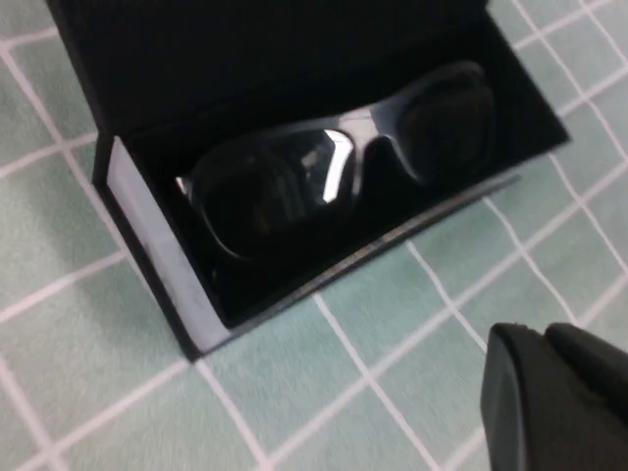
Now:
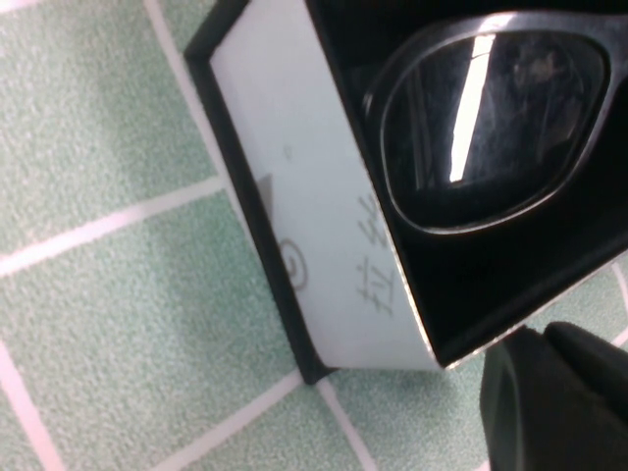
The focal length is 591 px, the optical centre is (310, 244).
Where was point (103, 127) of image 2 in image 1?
[47, 234]
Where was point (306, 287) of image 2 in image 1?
[179, 304]
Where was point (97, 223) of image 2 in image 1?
[47, 288]
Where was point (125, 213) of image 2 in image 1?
[62, 280]
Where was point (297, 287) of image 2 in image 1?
[176, 306]
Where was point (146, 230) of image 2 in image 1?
[76, 288]
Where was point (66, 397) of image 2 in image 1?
[36, 386]
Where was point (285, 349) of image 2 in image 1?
[173, 348]
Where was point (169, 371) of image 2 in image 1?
[97, 367]
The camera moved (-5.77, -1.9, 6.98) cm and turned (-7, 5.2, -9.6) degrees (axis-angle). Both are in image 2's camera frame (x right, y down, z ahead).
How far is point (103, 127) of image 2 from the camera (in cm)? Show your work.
In image 1: (47, 234)
Lens distortion: small
Corrected for the turn = (47, 234) rotated by (7, -5.2, 9.6) degrees = (-12, 108)
Shift in x = -12 - 103 = -115 px
Pixels from centre = -12 - 310 = -322 px
Depth = (focal length * move right - pixels from centre * move ahead) / shift = (591 * (-5.77) - (-322) * 6.98) / (-115) = (-3410.07 - (-2247.56)) / (-115) = -1162.51 / (-115) = 10.1 cm
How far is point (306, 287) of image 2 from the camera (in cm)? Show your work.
In image 1: (179, 304)
Lens distortion: small
Corrected for the turn = (179, 304) rotated by (7, -5.2, 9.6) degrees = (120, 205)
Shift in x = 120 - 306 = -186 px
Pixels from centre = 120 - 310 = -190 px
Depth = (focal length * move right - pixels from centre * move ahead) / shift = (591 * (-5.77) - (-190) * 6.98) / (-186) = (-3410.07 - (-1326.2)) / (-186) = -2083.87 / (-186) = 11.2 cm
